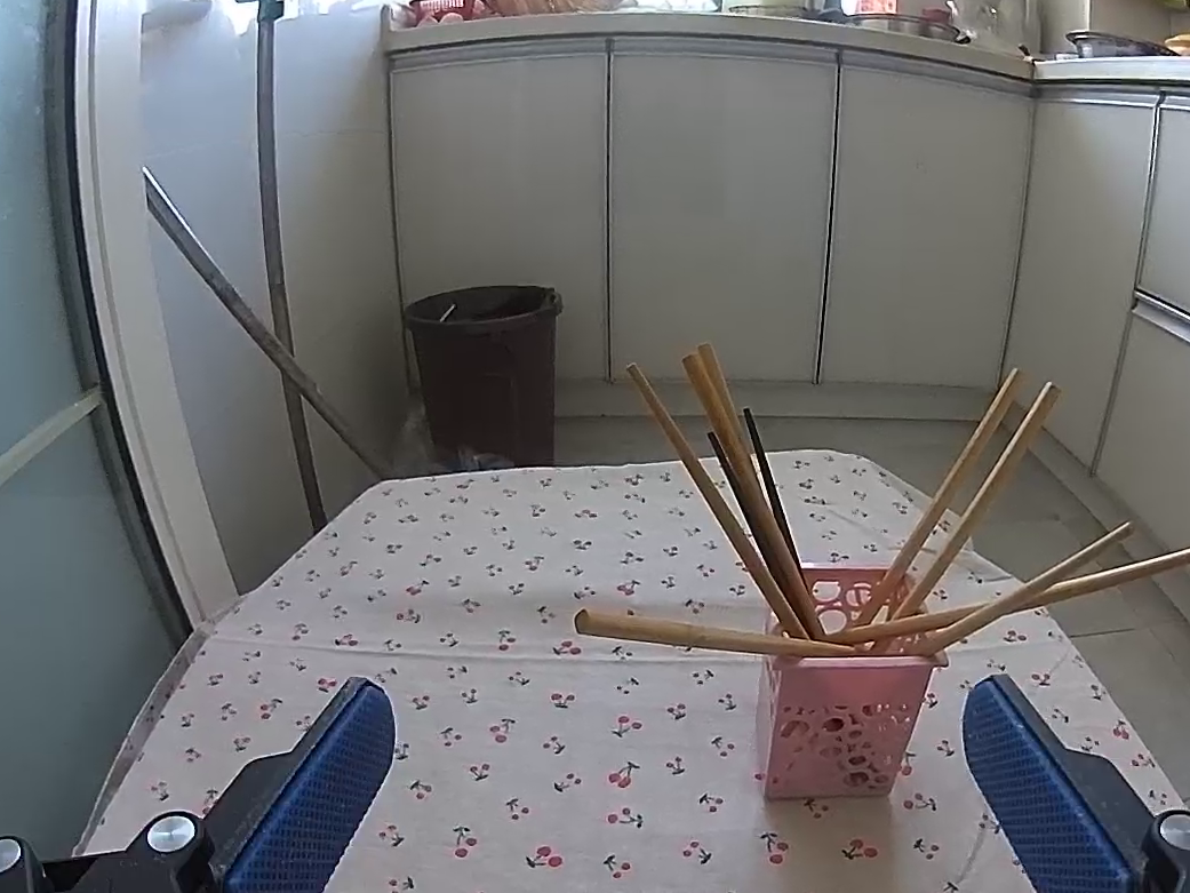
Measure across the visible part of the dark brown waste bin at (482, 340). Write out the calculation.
Actual size: about 21.6 cm
Opposite edges: (418, 375), (553, 375)
Apparent size = 553 - 418 = 135 px
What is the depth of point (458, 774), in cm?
34.1
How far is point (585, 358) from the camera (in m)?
1.318
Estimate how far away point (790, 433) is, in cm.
136.3
